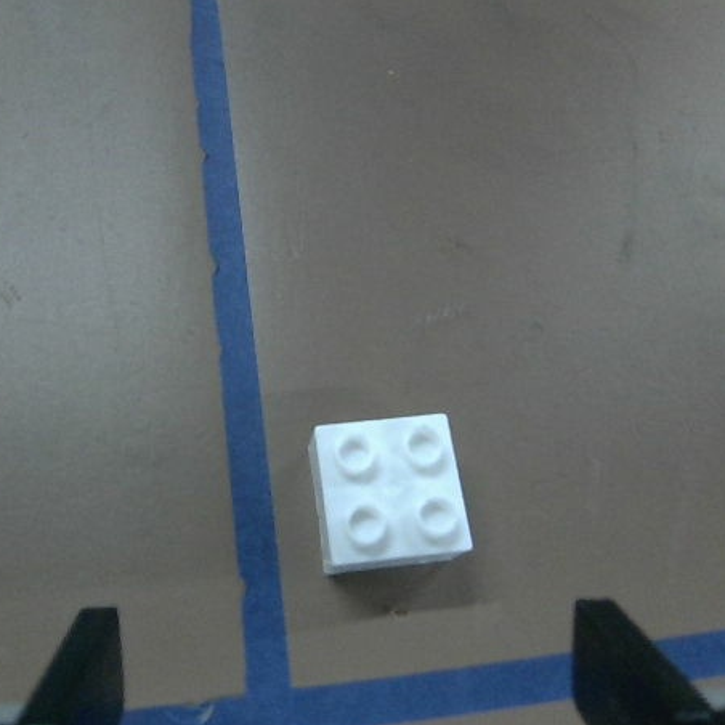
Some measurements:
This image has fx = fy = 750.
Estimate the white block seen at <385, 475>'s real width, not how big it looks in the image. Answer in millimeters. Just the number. 32
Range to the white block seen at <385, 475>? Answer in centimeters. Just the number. 17.0
